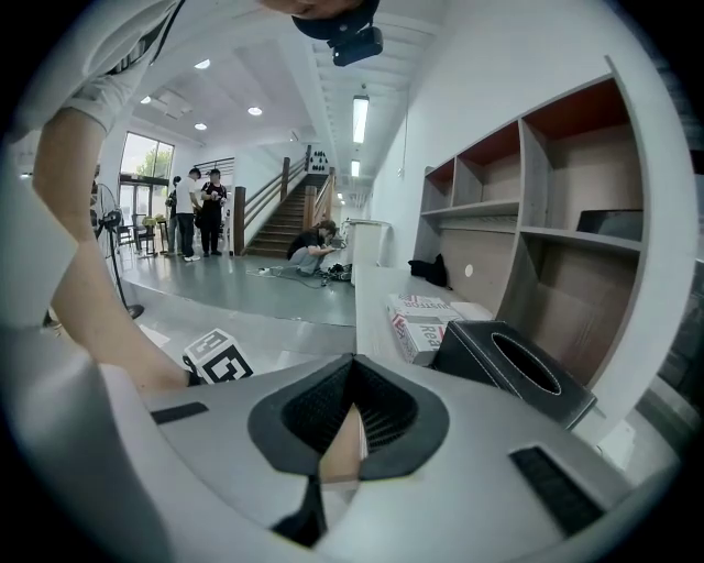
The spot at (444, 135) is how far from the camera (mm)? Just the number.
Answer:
778
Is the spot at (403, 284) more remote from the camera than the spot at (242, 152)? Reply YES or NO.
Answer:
NO
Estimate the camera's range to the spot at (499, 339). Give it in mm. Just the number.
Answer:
190
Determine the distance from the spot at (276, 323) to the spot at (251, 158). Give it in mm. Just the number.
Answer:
3711
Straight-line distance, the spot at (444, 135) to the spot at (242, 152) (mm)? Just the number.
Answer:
3704
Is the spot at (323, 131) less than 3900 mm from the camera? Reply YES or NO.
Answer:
YES
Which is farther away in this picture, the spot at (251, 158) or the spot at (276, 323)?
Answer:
spot at (251, 158)
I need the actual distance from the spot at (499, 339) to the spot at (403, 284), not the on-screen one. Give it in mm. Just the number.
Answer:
540
